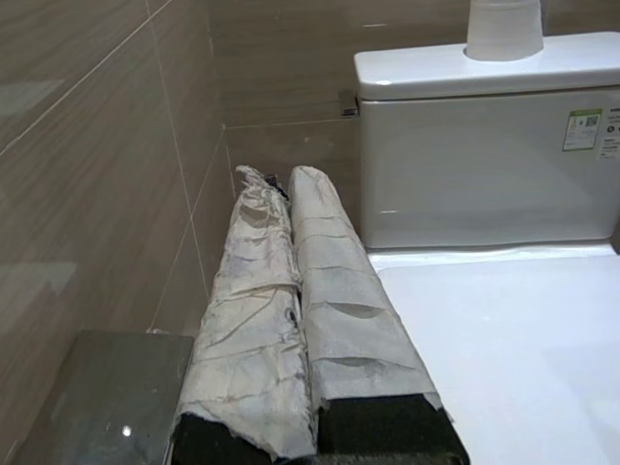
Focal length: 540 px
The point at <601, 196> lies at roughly 93.5 centimeters from the camera.
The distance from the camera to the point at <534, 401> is 69.4 centimeters.
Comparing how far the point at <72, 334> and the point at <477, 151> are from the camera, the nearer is the point at <72, 334>.
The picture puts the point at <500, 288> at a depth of 86.4 centimeters.
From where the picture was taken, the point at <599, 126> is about 86.1 centimeters away.
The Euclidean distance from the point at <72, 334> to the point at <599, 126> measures 79.0 centimeters.
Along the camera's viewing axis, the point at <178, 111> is 79.4 centimeters out.
